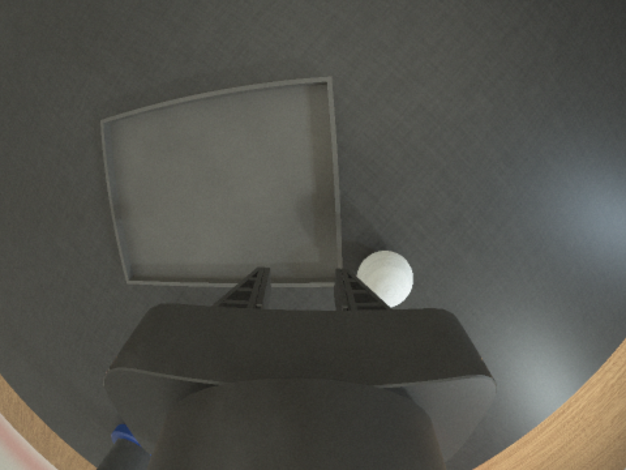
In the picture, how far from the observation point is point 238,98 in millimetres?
197

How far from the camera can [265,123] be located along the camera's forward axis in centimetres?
20.1

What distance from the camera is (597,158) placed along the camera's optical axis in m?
0.184

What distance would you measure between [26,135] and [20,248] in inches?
5.77

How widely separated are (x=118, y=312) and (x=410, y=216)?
11.45 inches

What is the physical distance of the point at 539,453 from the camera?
114.7 centimetres

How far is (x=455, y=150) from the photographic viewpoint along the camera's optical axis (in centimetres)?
19.8

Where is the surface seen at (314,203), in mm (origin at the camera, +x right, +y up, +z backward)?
(1, 22, -214)

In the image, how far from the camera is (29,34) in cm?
18.2

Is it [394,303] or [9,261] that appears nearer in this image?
[394,303]

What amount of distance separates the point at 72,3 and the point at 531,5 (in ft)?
1.412

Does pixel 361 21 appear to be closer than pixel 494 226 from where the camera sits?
Yes

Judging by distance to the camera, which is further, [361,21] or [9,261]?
[9,261]

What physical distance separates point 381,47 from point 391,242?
141mm

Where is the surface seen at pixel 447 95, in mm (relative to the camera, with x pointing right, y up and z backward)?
(98, 99, -188)

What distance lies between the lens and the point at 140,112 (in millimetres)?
196

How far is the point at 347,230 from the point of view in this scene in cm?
22.0

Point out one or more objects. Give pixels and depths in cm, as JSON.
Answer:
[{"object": "tray", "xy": [227, 187], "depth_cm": 21.5}, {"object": "ball", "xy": [387, 276], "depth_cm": 18.8}]
